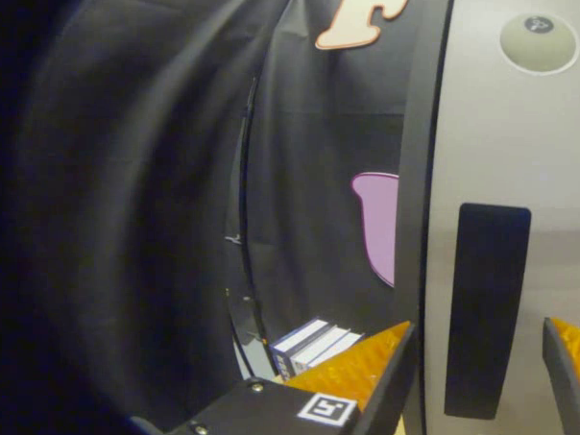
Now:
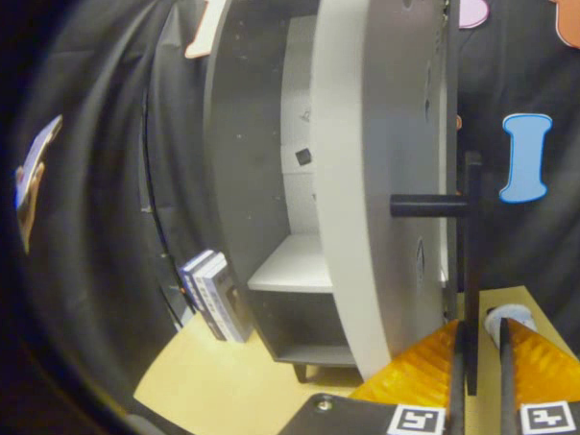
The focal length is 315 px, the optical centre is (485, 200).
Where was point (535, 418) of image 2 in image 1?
on the gripper
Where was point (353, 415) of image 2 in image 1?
on the gripper
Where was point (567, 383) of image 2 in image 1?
on the gripper
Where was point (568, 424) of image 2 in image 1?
on the gripper
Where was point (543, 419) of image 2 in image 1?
on the gripper
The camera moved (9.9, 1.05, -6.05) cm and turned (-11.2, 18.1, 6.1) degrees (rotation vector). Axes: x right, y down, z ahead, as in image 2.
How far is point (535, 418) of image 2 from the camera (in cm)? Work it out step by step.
In image 1: it moves with the camera, so can't triangulate
Estimated depth: about 5.8 cm
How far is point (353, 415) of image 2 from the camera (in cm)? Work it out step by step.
In image 1: it moves with the camera, so can't triangulate
Estimated depth: about 5.6 cm
